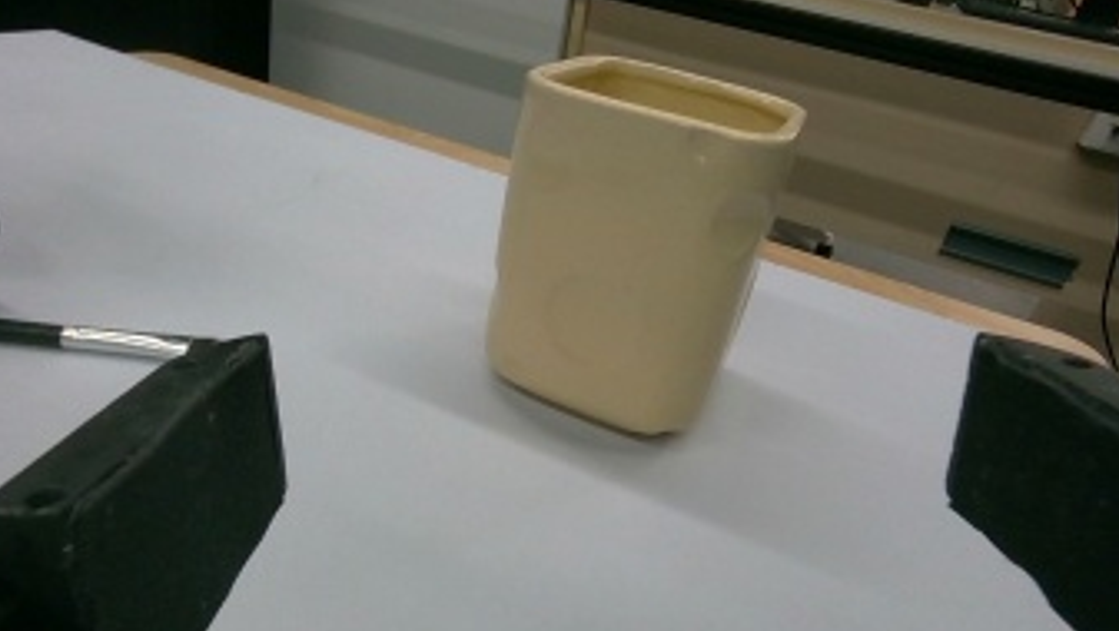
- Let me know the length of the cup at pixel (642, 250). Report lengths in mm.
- 129 millimeters.
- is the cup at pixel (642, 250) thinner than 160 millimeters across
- Yes.
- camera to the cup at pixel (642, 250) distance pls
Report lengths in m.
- 0.211 meters.
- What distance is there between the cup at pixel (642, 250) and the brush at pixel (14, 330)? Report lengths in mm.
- 204 millimeters.
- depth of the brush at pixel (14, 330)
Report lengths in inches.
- 9.2 inches.
